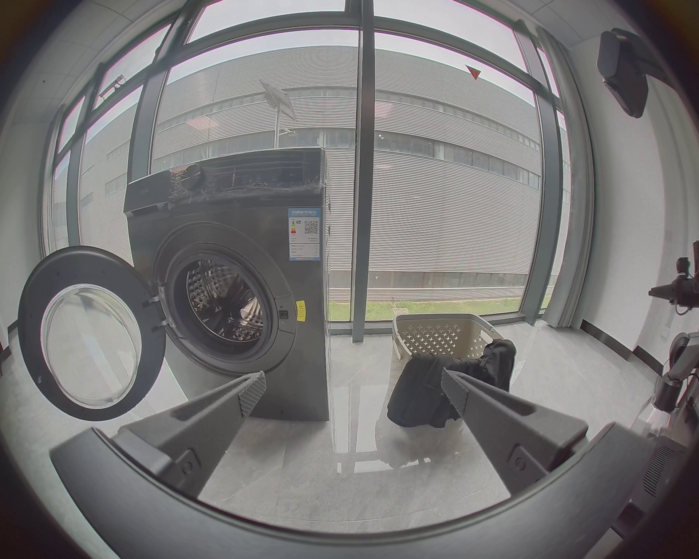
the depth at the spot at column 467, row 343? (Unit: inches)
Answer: ~27.6 inches.
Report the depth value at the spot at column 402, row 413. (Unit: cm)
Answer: ~48.7 centimetres.
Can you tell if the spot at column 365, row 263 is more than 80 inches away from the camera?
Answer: No.
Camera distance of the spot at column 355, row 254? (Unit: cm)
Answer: ~94.3 centimetres.
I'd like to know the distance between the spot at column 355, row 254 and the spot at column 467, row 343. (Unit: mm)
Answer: ~663 millimetres.
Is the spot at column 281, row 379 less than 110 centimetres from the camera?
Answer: Yes.
